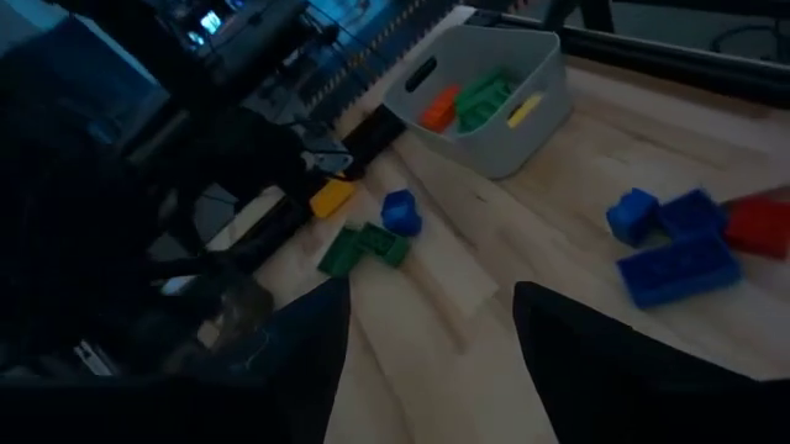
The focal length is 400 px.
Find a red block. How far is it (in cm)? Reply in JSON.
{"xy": [758, 228], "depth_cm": 25.6}
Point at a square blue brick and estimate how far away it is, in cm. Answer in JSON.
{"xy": [693, 216], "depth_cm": 27.9}
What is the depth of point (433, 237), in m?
0.440
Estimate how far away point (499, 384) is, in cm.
31.3
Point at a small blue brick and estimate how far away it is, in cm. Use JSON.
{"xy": [689, 267], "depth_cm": 26.4}
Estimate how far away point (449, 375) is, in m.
0.341
